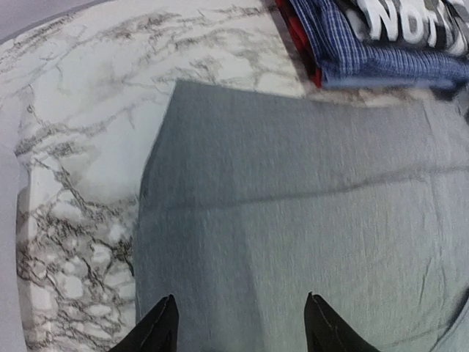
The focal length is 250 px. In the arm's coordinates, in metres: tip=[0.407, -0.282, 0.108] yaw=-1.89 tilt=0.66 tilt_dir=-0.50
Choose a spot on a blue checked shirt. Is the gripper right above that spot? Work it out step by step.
Blue checked shirt: pixel (341, 55)
Where the gripper would land: (225, 274)
Error right in the picture ≈ 0.087 m
Error up in the picture ≈ 0.165 m
Picture right, in the arm's axes = (cos(yaw), sin(yaw)) = (cos(-1.89), sin(-1.89)) = (-0.314, -0.949)
Picture up, in the arm's axes = (-sin(yaw), cos(yaw)) = (0.949, -0.314)
Move = error right × picture right + error up × picture up = 0.087 × (-0.314, -0.949) + 0.165 × (0.949, -0.314) = (0.129, -0.134) m
New position = tip + move = (0.407, -0.282) + (0.129, -0.134) = (0.536, -0.416) m
Length of the move = √(0.129² + (-0.134)²) = 0.186 m
Lined up (within 0.02 m)? 0.186 ≥ 0.02, so no
